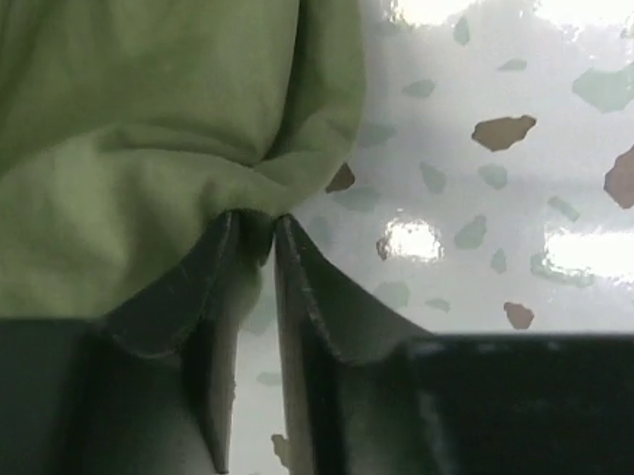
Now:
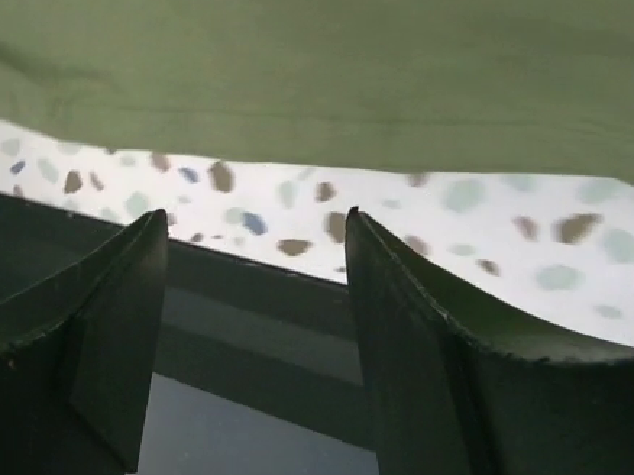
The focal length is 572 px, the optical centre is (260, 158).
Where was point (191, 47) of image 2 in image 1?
out of view
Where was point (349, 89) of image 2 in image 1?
out of view
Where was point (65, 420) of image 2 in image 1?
on the gripper
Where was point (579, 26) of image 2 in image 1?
out of view
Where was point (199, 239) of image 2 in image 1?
out of view
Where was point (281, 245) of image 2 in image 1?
out of view
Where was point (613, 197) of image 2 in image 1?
out of view
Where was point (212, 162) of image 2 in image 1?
out of view
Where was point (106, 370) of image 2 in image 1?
on the gripper
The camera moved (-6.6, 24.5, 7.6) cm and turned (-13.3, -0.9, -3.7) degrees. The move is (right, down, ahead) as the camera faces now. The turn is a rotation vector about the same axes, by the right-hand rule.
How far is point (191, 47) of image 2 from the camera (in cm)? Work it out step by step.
Same point in image 1: out of view, so can't triangulate
Depth by eye ≈ 29.6 cm
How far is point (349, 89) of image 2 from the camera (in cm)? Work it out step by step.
Same point in image 1: out of view, so can't triangulate
Depth by eye ≈ 27.1 cm
